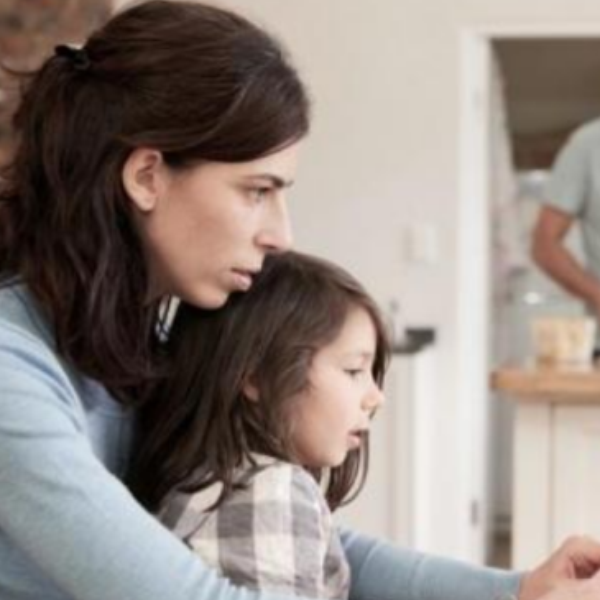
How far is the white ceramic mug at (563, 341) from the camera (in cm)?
334.0
